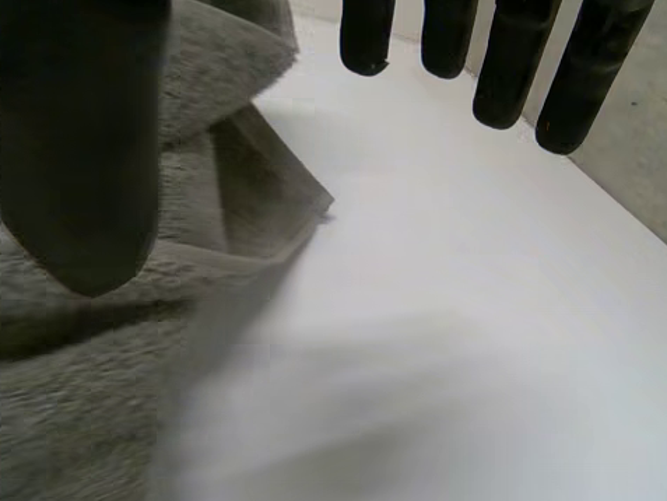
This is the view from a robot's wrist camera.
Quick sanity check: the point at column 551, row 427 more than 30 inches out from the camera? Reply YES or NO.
NO

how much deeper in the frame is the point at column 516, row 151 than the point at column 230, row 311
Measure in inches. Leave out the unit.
13.7

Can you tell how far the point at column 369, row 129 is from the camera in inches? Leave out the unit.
21.2

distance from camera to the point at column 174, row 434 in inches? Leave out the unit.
9.4

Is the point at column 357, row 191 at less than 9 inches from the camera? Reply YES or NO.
NO

